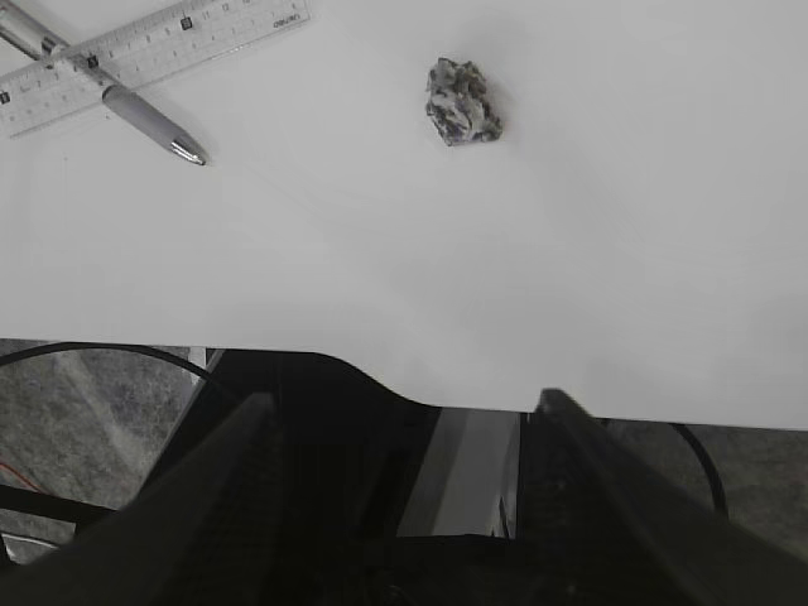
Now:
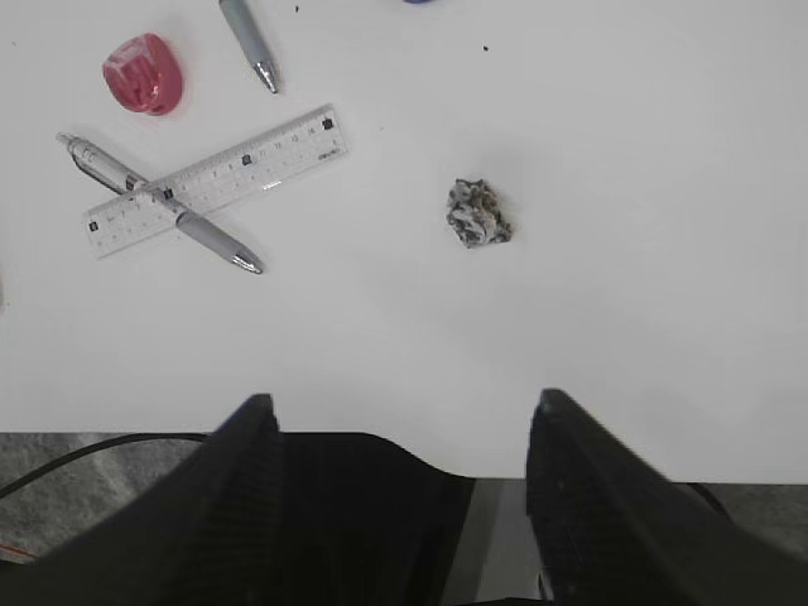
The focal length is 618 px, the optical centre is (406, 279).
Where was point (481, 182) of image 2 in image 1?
[469, 64]
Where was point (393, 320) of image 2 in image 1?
[357, 227]
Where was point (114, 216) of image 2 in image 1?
[28, 86]
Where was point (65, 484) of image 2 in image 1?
[25, 390]
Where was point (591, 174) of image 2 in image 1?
[602, 61]
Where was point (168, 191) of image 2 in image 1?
[92, 58]
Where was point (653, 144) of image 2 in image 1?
[680, 26]
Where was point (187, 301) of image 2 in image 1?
[118, 193]
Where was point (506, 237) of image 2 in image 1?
[495, 135]
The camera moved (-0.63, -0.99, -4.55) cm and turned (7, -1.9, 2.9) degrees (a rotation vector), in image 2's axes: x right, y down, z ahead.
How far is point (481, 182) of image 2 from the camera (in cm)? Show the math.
Match in image 1: (469, 64)
Lens distortion: small
With the camera's turn undone = (469, 64) rotated by (-7, 1.9, -2.9) degrees = (479, 142)
Disparity in y = 142 - 182 = -40 px
Pixels from centre = 142 - 279 = -137 px
Depth = (focal length * move down - pixels from centre * move ahead) / disparity = (618 * (-0.99) - (-137) * (-4.55)) / (-40) = (-611.82 - 623.35) / (-40) = -1235.17 / (-40) = 30.9 cm
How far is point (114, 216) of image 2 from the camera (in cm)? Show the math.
Match in image 1: (28, 86)
Lens distortion: small
With the camera's turn undone = (28, 86) rotated by (-7, 1.9, -2.9) degrees = (59, 187)
Disparity in x = 59 - 114 = -55 px
Pixels from centre = 59 - 406 = -347 px
Depth = (focal length * move right - pixels from centre * move ahead) / disparity = (618 * (-0.63) - (-347) * (-4.55)) / (-55) = (-389.34 - 1578.85) / (-55) = -1968.19 / (-55) = 35.8 cm
